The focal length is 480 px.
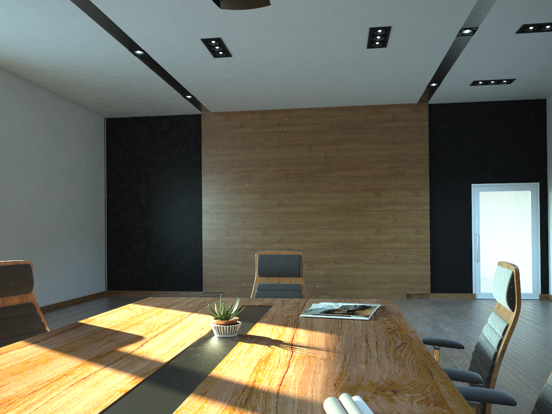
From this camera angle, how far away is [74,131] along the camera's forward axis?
349 inches

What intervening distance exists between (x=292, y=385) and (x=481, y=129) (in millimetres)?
8744

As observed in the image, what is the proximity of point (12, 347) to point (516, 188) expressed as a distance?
8.96m

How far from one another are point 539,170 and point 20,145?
895cm

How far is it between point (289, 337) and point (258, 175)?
7457mm

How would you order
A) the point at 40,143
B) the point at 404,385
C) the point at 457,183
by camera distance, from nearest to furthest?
the point at 404,385 → the point at 40,143 → the point at 457,183

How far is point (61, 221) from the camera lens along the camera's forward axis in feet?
27.7

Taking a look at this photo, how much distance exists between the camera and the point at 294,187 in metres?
9.36

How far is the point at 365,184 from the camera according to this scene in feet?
30.1

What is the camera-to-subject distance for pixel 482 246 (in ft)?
29.5

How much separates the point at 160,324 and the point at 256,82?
19.6 feet

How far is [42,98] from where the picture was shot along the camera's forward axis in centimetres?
793

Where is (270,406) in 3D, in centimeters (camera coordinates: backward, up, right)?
(-132, -49, -2)

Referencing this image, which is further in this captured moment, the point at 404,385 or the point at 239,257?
the point at 239,257

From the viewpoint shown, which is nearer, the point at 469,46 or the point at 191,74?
the point at 469,46

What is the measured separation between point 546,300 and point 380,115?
457 cm

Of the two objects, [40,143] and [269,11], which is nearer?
[269,11]

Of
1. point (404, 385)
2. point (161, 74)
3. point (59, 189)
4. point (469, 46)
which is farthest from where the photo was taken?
point (59, 189)

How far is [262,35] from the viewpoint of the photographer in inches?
232

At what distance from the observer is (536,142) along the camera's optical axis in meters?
8.86

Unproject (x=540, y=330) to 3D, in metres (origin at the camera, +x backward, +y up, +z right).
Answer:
(-6.07, -1.29, 3.36)

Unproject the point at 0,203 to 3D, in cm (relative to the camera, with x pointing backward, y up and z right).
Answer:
(-694, 37, -400)

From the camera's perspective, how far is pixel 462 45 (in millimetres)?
6284
